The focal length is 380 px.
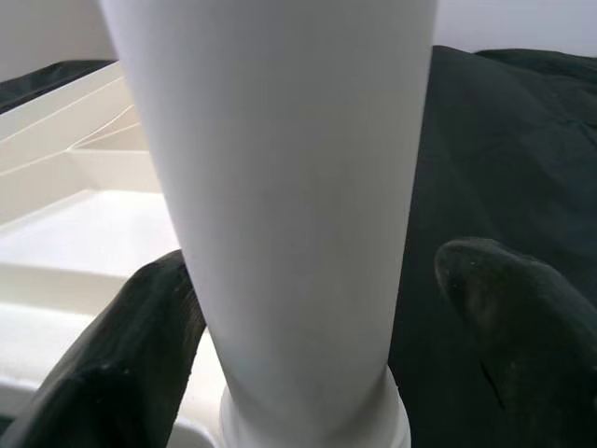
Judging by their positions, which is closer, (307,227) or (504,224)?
(307,227)

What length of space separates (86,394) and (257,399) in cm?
3.0

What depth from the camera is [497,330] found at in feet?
0.236

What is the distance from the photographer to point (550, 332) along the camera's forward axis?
62 mm

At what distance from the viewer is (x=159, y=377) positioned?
2.47 inches

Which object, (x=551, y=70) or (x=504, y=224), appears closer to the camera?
(x=504, y=224)

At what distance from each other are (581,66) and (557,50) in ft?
0.103

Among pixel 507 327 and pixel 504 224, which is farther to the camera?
pixel 504 224

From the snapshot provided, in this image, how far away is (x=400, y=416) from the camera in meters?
0.088

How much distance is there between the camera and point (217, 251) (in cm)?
5.8

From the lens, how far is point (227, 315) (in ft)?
0.214

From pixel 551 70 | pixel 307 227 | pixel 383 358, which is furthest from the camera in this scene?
pixel 551 70

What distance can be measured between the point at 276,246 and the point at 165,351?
1.14 inches

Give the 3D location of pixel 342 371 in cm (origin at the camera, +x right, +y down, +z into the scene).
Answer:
(0.8, 2.8, 6.8)

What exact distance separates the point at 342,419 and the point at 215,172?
0.056 m

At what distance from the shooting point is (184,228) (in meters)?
0.060

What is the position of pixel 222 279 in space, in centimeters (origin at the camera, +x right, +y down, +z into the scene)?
(-1.2, 1.0, 6.0)

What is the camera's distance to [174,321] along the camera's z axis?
0.067 metres

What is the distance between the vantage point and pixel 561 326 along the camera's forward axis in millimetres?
61

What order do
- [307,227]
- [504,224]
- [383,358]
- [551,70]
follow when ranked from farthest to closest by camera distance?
[551,70], [504,224], [383,358], [307,227]

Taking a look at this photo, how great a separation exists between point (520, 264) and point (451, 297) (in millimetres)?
20

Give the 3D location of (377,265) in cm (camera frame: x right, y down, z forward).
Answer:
(1.3, 0.7, 6.0)

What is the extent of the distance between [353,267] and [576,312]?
39 mm
